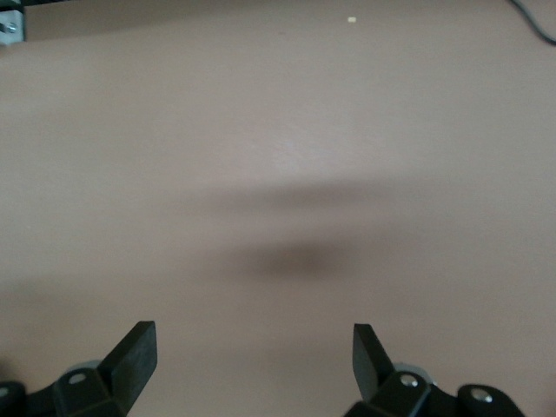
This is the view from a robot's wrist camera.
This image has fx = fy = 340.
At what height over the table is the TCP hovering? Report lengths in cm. The drop is 26.1 cm.
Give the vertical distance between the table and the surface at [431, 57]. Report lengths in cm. It's 0.0 cm up.
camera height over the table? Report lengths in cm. The camera is at 41.5 cm.
